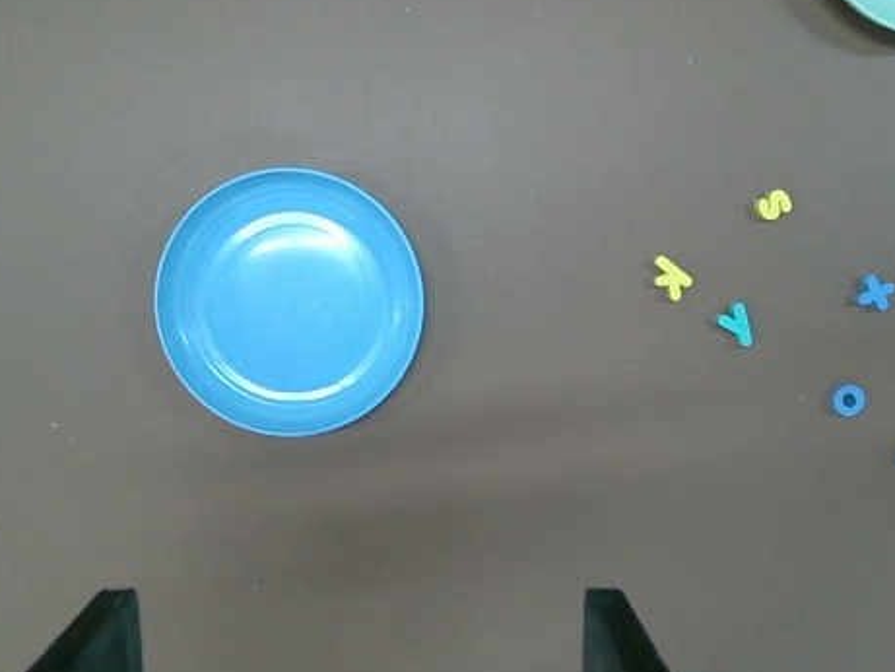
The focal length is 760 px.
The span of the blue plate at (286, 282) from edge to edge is 19.7 centimeters.
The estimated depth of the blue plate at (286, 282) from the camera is 56.7 centimeters.
